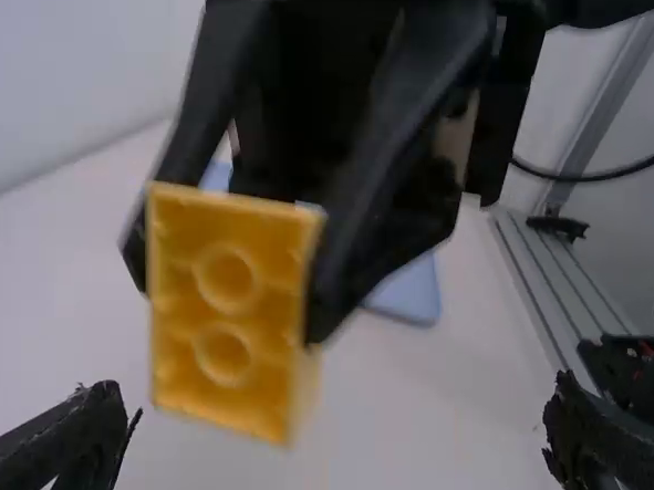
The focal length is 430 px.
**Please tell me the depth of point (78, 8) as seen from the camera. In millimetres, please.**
About 558 mm from the camera.

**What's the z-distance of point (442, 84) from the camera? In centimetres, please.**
It's about 8.9 cm away.

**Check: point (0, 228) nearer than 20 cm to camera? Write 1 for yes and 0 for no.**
0

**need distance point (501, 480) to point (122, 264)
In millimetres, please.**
About 405 mm, straight-line.

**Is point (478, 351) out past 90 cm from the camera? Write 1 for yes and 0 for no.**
0

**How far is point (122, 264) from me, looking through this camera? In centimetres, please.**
About 44.6 cm from the camera.

